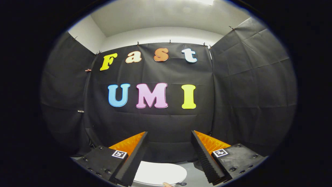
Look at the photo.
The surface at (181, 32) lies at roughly 1.256 m from the camera.
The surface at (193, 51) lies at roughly 1.070 m from the camera.
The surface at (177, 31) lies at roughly 1.267 m from the camera.
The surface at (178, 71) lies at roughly 1.017 m from the camera.
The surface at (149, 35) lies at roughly 1.297 m from the camera.
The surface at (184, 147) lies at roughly 0.792 m from the camera.
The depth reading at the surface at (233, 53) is 0.646 m.
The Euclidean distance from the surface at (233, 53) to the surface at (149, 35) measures 1.438 m.
